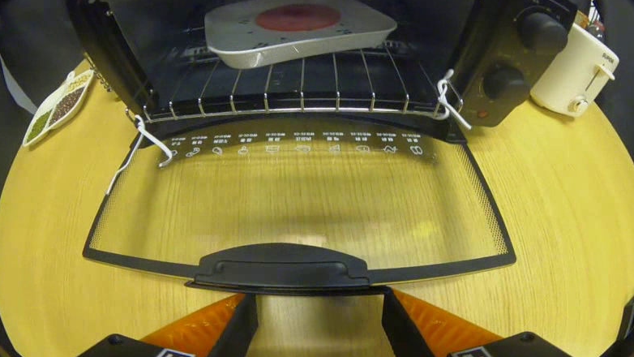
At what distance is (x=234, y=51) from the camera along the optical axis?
168mm

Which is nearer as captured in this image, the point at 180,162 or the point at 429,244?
the point at 429,244

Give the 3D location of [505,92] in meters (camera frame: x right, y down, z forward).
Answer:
(0.138, -0.075, 0.145)

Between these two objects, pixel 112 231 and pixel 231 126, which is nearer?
pixel 112 231

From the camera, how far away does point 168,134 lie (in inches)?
7.94

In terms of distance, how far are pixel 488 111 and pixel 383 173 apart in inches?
4.56

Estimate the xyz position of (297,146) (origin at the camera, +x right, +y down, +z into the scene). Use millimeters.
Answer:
(-15, -29, 207)

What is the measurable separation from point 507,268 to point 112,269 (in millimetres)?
298

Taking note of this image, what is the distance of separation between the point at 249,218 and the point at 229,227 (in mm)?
16

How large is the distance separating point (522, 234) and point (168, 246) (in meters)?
0.261

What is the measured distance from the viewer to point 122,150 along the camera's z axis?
0.221 m

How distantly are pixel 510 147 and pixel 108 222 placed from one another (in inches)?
14.83

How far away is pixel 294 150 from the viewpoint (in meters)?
0.204

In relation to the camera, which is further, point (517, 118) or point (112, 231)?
point (517, 118)

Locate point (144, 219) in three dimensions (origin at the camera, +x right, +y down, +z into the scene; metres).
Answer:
(-0.136, 0.035, 0.170)

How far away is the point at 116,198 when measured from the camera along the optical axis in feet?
0.597

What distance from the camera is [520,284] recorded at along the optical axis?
124 mm

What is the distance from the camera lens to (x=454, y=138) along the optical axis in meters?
0.202

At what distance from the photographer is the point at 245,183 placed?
186 mm

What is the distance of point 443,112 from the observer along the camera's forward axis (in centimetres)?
17.9

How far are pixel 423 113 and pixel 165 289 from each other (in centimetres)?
23.8
